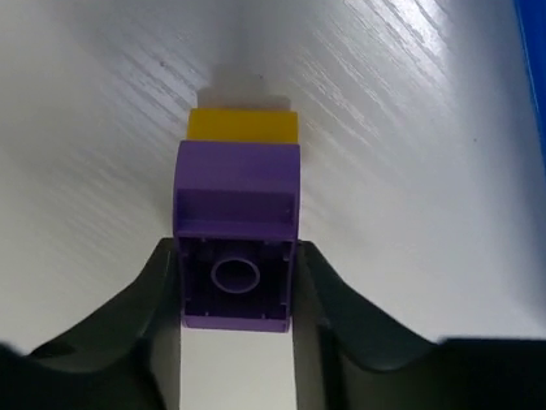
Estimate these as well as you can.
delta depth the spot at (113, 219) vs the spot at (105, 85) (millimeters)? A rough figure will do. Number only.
30

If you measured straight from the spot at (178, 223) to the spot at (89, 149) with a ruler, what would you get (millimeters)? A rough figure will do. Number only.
52

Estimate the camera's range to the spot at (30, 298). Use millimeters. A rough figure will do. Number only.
203

